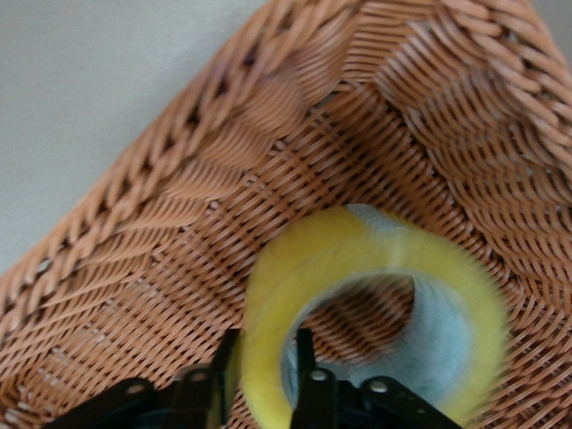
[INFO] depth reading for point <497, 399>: 8 inches
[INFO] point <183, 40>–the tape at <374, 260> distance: 5 inches
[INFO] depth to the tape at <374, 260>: 5 inches
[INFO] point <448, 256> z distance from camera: 5 inches
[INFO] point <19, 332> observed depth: 5 inches
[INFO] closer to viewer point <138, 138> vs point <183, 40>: point <138, 138>
